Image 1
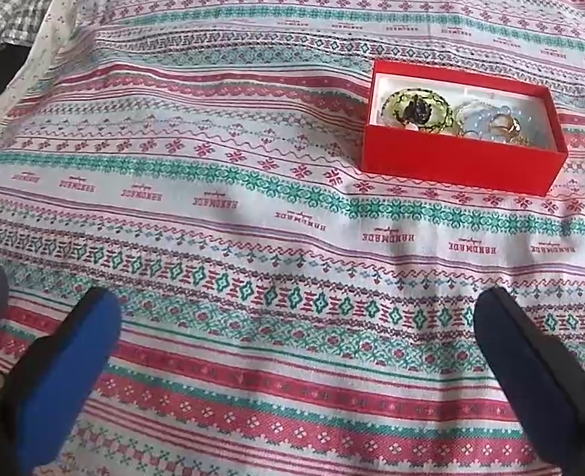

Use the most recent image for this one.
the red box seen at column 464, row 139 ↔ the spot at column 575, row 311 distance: 16.3 cm
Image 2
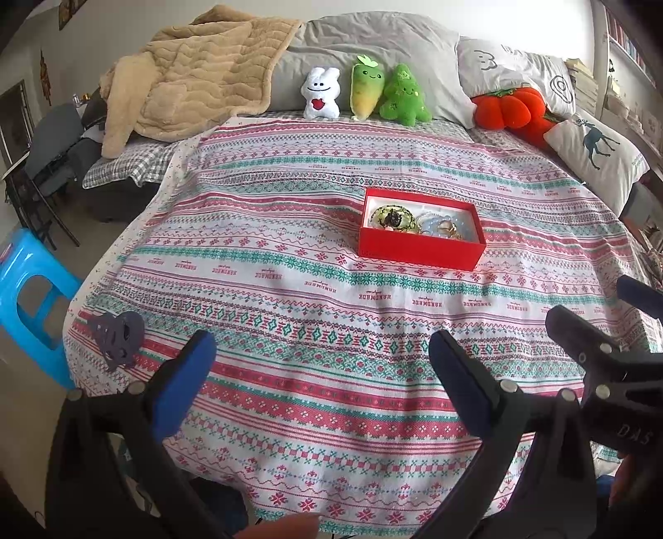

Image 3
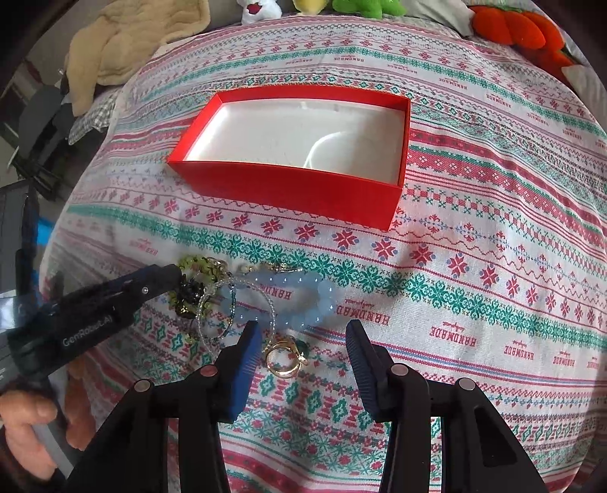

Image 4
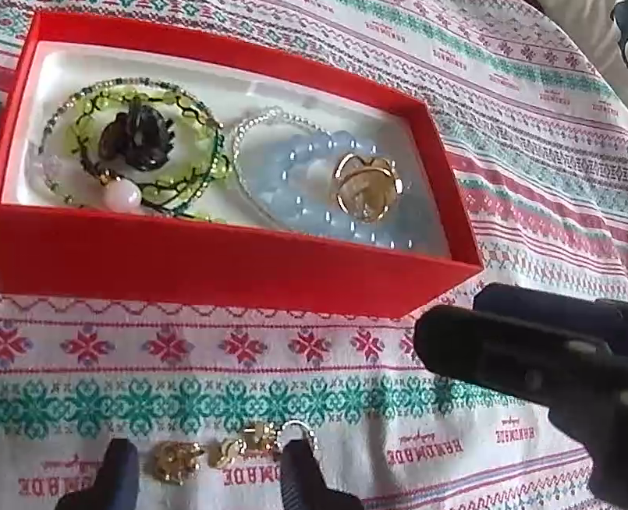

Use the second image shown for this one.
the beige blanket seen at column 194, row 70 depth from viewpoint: 69.0 cm
